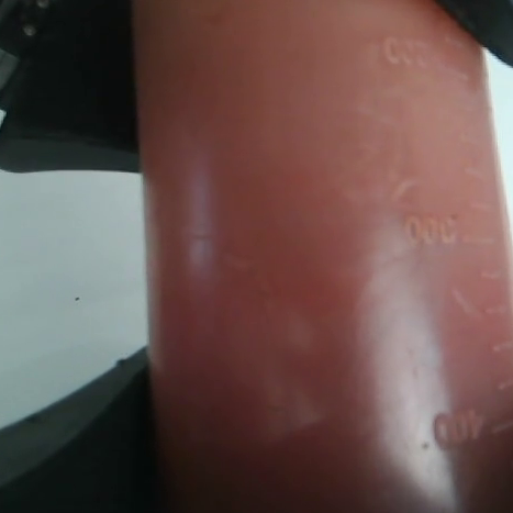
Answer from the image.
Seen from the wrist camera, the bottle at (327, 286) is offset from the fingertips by 0.3 centimeters left.
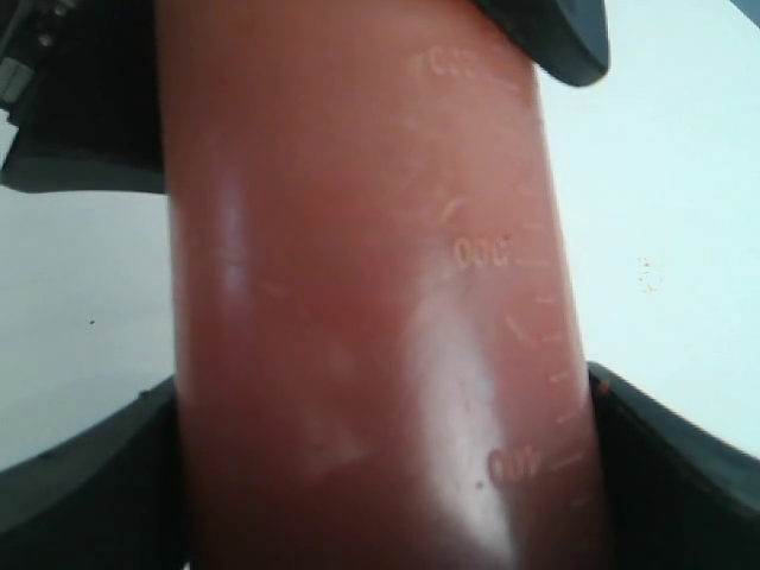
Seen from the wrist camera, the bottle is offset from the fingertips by 0.3 centimeters left.
